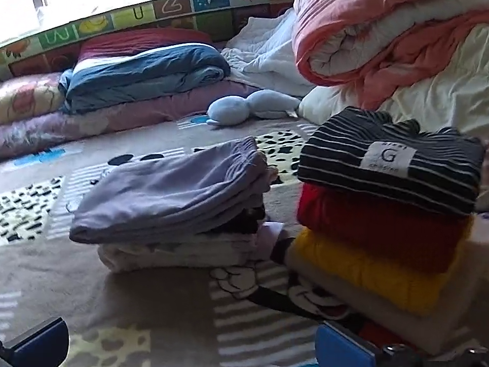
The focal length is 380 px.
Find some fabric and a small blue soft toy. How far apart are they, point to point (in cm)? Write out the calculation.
Fabric: at (358, 152), depth ≈ 33.4 cm
Small blue soft toy: at (265, 104), depth ≈ 98.0 cm
Gap in the image plane ≈ 27.7 cm
Depth gap = 98.0 - 33.4 = 64.6 cm
Straight-line distance = √(gap in the image plane² + depth gap²) = √(27.7² + 64.6²) = 70.3 cm
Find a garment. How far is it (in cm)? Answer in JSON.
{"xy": [406, 234], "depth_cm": 31.1}
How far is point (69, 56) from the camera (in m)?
1.449
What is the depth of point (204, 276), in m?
0.519
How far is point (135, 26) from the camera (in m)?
1.419
